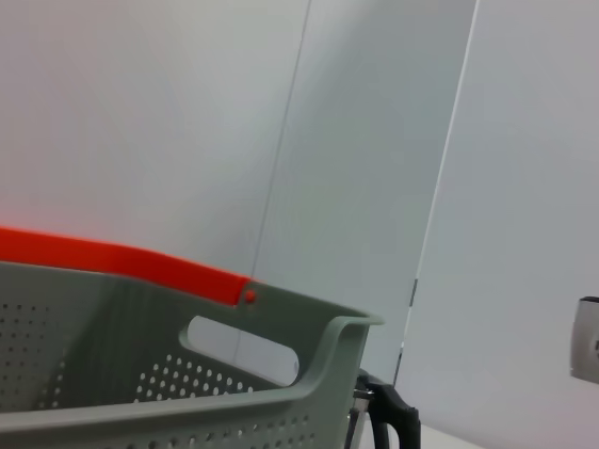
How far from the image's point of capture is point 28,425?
196mm

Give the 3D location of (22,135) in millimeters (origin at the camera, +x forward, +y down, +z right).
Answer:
(454, -61, -192)

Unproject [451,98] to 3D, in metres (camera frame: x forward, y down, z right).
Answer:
(0.971, -0.186, 0.225)

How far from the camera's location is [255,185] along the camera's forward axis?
2.149ft

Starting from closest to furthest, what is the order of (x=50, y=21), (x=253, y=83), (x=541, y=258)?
(x=50, y=21), (x=253, y=83), (x=541, y=258)

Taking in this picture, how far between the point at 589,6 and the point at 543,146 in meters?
0.199

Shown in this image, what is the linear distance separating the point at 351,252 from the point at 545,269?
279 mm

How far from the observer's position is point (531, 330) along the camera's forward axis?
0.891m

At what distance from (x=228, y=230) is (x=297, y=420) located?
1.103ft

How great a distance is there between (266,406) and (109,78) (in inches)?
12.40

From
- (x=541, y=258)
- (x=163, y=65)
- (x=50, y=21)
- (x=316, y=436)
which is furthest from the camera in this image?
(x=541, y=258)

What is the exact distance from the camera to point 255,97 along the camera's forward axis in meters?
0.632

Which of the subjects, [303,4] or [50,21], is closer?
[50,21]

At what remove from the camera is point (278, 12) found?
2.093 feet

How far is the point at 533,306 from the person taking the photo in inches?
35.22

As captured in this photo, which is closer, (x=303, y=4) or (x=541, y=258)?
(x=303, y=4)

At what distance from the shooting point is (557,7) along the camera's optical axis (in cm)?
93.1

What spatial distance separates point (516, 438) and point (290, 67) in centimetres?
58.5

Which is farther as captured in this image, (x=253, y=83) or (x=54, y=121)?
(x=253, y=83)

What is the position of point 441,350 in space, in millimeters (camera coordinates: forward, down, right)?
(951, 185, 208)

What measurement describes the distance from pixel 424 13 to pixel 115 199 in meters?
0.526

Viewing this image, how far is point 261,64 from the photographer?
63.1cm

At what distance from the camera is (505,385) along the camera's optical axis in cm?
89.9
